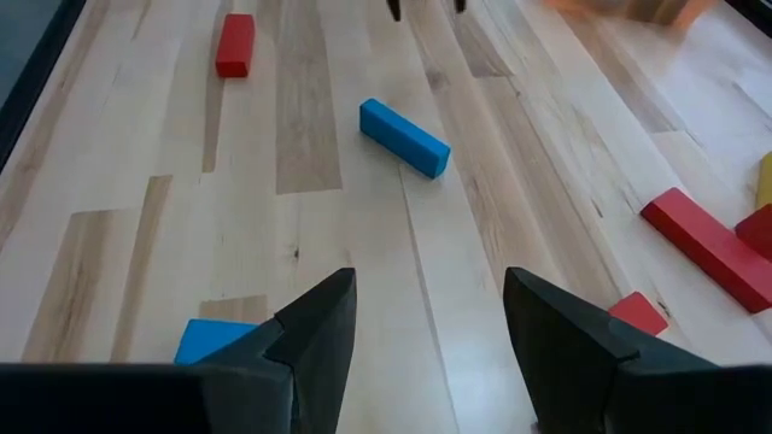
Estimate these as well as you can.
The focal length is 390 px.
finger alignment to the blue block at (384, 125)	left: 16 mm, then up: 19 mm
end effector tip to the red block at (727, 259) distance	249 mm
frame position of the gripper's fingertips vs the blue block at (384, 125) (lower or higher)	lower
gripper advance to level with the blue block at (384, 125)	199 mm
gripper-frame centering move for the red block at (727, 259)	right: 205 mm, then down: 56 mm
